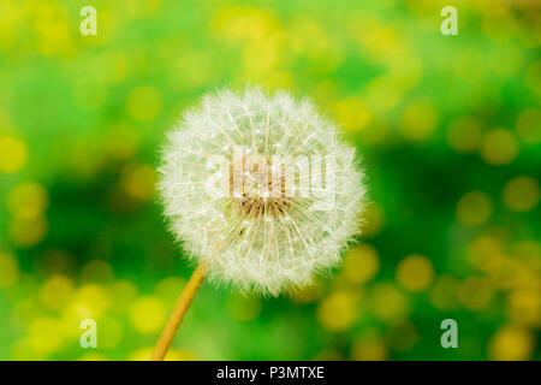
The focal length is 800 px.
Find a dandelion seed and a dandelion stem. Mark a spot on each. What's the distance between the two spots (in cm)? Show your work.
Dandelion seed: at (261, 191), depth: about 16.9 cm
Dandelion stem: at (178, 314), depth: about 16.5 cm
Offset in the image plane: about 3.0 cm
Depth offset = 16.9 - 16.5 = 0.4 cm
Straight-line distance = sqrt(offset in the image plane^2 + depth offset^2) = sqrt(3.0^2 + 0.4^2) = 3.0 cm
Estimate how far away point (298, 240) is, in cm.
17.5
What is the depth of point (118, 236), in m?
0.232
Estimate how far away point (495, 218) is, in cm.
23.9
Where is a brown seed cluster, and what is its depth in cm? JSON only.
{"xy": [259, 188], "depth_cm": 16.8}
